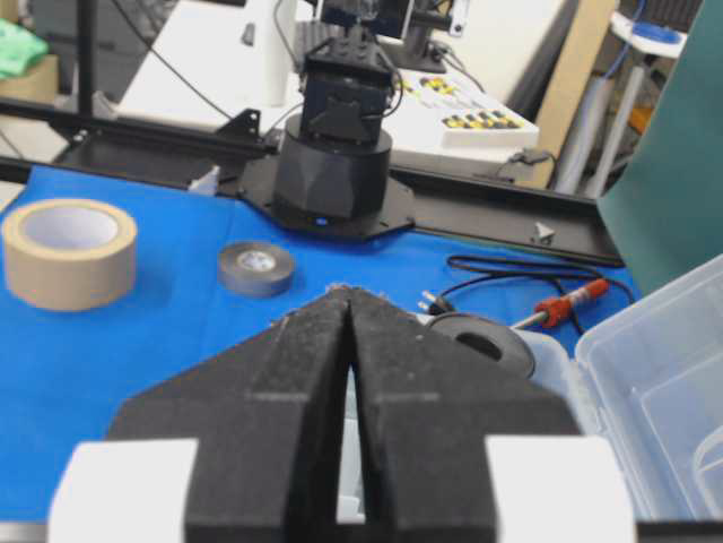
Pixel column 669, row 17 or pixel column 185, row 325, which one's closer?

pixel column 185, row 325

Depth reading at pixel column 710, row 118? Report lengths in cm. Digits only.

61.0

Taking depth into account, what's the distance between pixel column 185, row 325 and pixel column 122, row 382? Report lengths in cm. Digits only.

8.4

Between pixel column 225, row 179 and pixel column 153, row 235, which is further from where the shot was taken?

pixel column 225, row 179

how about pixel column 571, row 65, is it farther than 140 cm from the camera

yes

